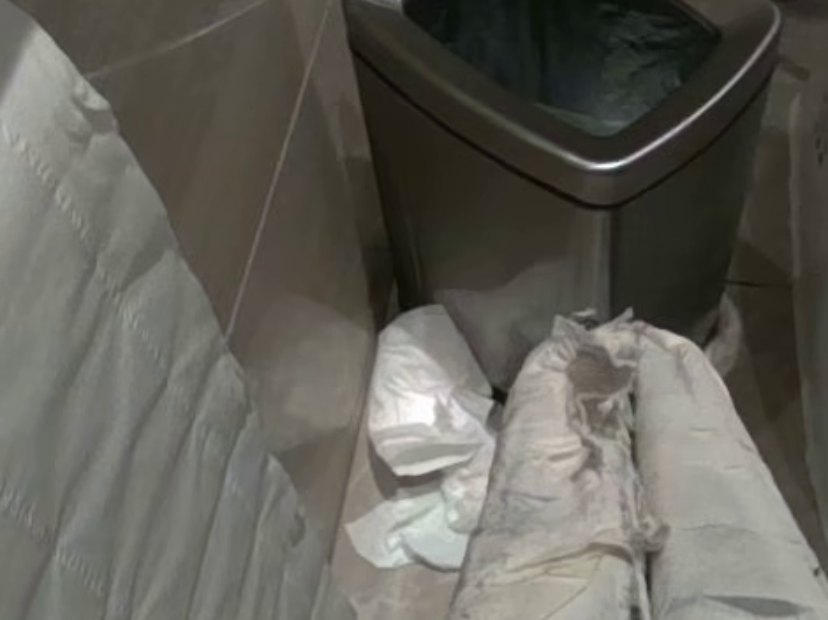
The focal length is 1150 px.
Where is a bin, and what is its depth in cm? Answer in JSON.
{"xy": [564, 46], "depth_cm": 75.8}
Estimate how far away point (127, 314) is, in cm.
24.0
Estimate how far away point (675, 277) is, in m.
0.745
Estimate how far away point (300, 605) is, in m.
0.384
